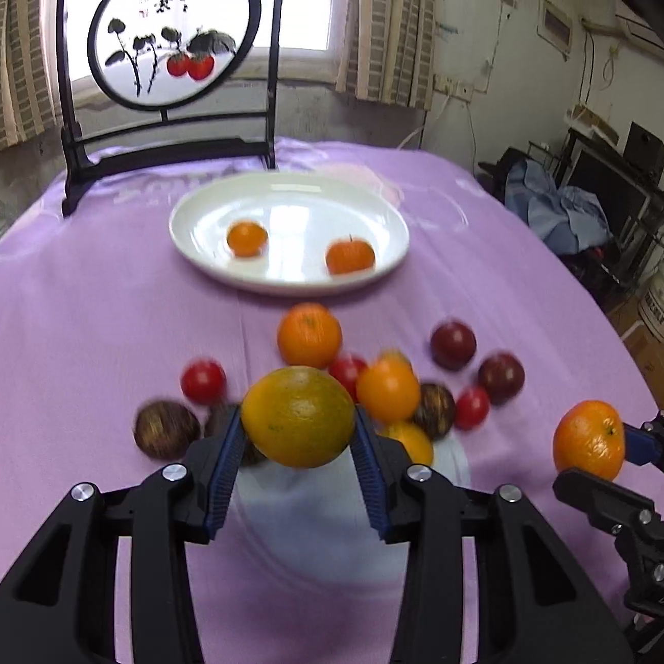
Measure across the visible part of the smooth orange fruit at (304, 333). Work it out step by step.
True size ≈ 4.4 cm
Endpoints: (277, 330), (341, 339)
Size in the image = √((341 - 277)² + (339 - 330)²) = 65 px
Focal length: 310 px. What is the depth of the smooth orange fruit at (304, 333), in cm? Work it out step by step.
Distance = focal length × true size / size in the image = 310 × 4.4 / 65 = 21.0 cm
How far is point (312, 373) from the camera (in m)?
0.108
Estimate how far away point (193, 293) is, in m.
0.270
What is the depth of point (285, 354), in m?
0.214
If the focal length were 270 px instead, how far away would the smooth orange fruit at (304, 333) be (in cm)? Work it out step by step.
Distance = focal length × true size / size in the image = 270 × 4.4 / 65 = 18.3 cm
